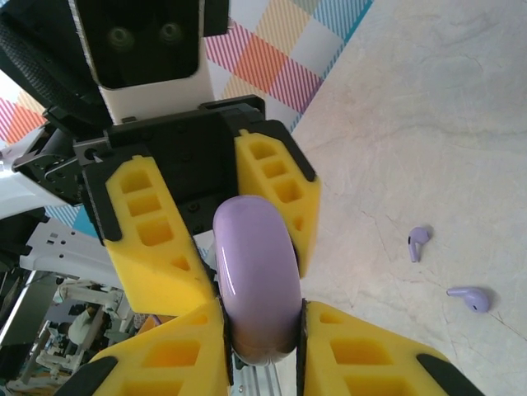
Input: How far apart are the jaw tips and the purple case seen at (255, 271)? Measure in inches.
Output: 0.9 inches
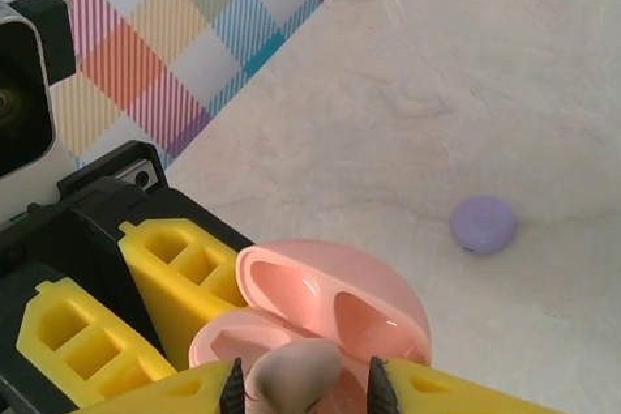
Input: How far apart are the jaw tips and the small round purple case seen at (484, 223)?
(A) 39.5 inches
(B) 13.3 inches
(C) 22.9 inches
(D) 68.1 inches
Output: B
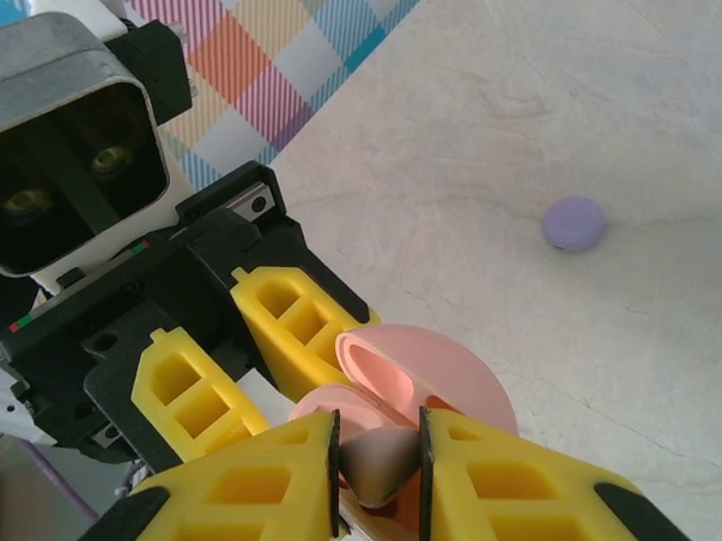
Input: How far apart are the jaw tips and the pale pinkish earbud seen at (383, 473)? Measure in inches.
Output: 0.4 inches
